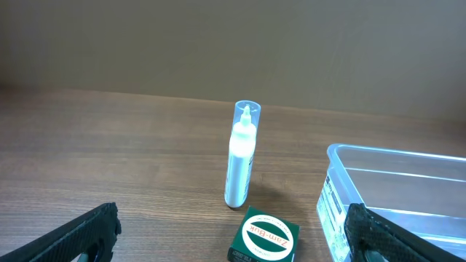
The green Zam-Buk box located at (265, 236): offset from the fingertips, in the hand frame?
35 millimetres to the right, 144 millimetres down, 110 millimetres forward
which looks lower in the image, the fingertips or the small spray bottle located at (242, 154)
the fingertips
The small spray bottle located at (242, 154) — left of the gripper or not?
no
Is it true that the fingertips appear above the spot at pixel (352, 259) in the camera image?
yes
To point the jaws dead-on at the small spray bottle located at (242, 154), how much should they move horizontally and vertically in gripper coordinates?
10 millimetres to the right, 70 millimetres down
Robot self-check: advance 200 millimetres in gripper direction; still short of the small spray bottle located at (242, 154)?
no
